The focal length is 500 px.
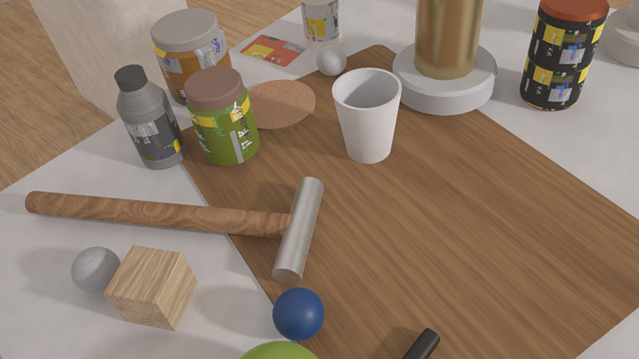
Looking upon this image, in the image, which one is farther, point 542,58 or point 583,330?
point 542,58

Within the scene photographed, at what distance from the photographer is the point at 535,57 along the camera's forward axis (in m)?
0.549

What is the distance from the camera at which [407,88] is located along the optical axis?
58.6cm

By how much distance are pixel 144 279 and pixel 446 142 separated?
345 millimetres

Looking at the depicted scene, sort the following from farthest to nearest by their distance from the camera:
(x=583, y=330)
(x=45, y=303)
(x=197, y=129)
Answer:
(x=197, y=129) > (x=45, y=303) > (x=583, y=330)

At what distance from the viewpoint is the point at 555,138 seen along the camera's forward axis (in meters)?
0.551

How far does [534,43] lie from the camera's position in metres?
0.544

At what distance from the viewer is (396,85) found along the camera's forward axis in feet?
1.679

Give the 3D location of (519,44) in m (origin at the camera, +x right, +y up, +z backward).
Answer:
(0.272, 0.183, -0.679)

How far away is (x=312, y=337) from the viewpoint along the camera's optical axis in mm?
417

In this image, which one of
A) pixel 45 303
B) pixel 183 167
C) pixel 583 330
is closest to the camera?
pixel 583 330

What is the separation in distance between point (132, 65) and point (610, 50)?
0.575m

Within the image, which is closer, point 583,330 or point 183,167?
point 583,330

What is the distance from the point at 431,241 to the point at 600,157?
21.3 cm

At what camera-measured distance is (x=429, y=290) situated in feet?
1.430

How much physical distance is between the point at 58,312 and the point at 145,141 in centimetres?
19.0

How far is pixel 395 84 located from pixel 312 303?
0.798ft

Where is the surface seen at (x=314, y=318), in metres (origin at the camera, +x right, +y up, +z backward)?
(-0.004, -0.109, -0.393)

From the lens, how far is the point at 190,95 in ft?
1.653

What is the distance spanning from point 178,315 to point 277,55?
414 mm

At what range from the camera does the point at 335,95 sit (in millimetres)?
502

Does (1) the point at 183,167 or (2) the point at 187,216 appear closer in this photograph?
(2) the point at 187,216

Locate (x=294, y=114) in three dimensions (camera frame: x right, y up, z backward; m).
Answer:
(-0.030, 0.080, -0.613)
